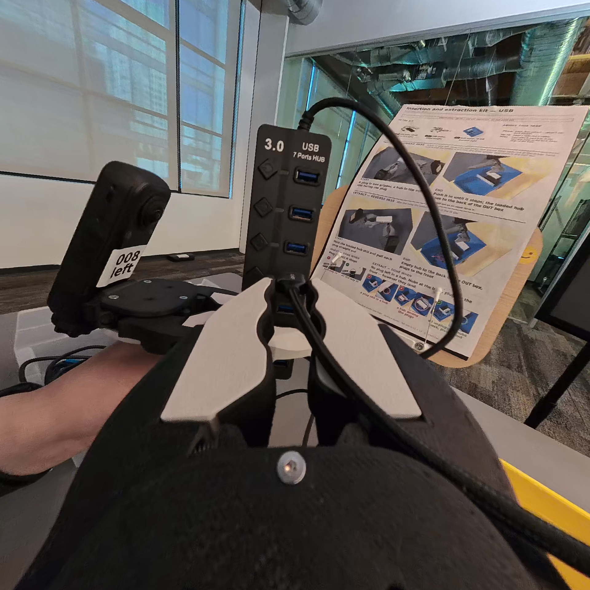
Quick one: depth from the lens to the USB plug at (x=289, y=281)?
Roughly 13.7 centimetres.
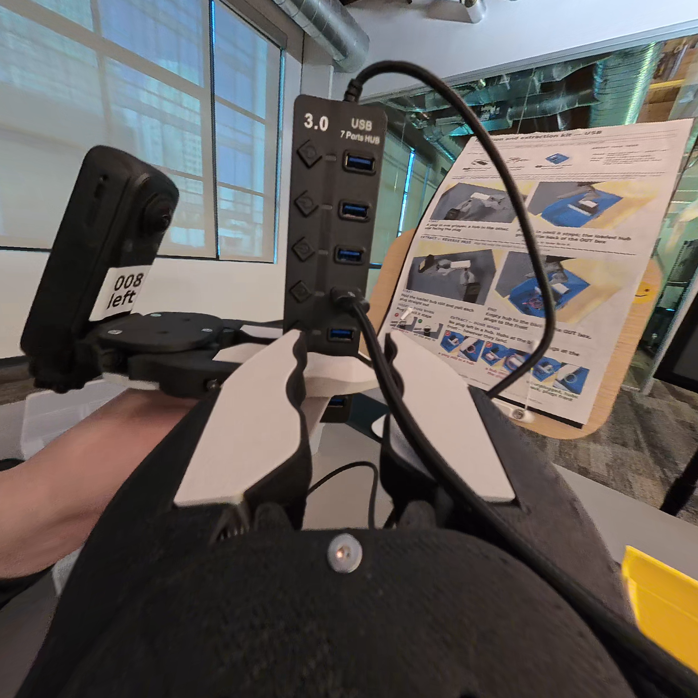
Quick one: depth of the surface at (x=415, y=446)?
Roughly 7.3 centimetres.
